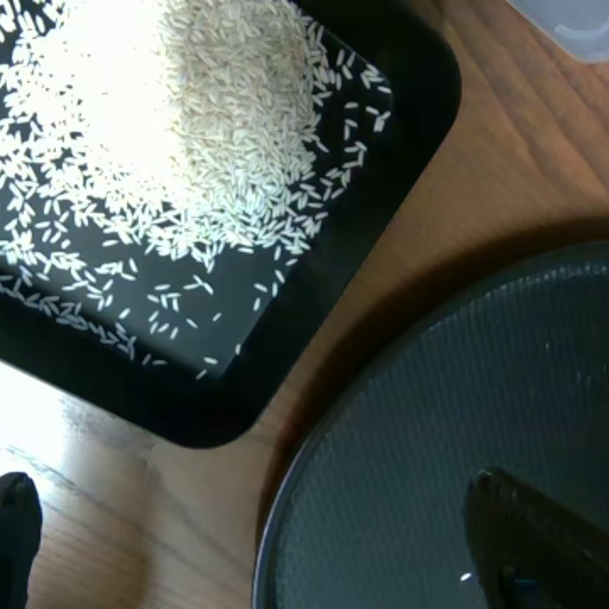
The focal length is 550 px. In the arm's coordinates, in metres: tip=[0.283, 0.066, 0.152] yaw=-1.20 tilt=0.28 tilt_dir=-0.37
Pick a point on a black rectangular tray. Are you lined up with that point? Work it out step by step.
Black rectangular tray: at (195, 411)
Going straight down, the gripper lands at: (184, 293)
Error right in the picture ≈ 0.003 m
Error up in the picture ≈ -0.053 m
Picture right, in the arm's axes = (cos(yaw), sin(yaw)) = (cos(-1.20), sin(-1.20)) = (0.362, -0.932)
Picture up, in the arm's axes = (-sin(yaw), cos(yaw)) = (0.932, 0.362)
Move = error right × picture right + error up × picture up = 0.003 × (0.362, -0.932) + (-0.053) × (0.932, 0.362) = (-0.048, -0.022) m
Target = tip + move = (0.283, 0.066) + (-0.048, -0.022) = (0.235, 0.044) m
Distance to move = √((-0.048)² + (-0.022)²) = 0.053 m
Lined up (within 0.02 m)? 0.053 ≥ 0.02, so no
